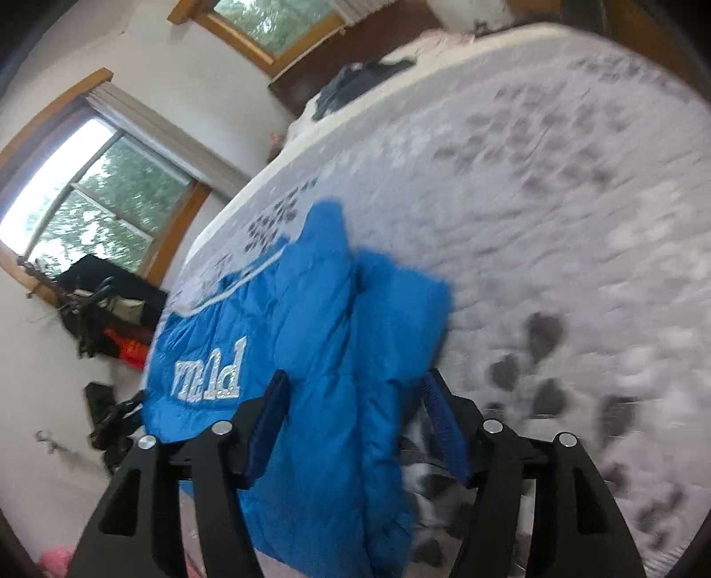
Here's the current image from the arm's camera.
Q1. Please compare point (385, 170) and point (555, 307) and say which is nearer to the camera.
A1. Point (555, 307) is the nearer one.

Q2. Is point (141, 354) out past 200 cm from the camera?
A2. nope

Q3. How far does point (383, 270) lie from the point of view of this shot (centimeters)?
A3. Around 17.1 cm.

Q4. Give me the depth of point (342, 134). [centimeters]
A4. Maybe 41.8 cm.

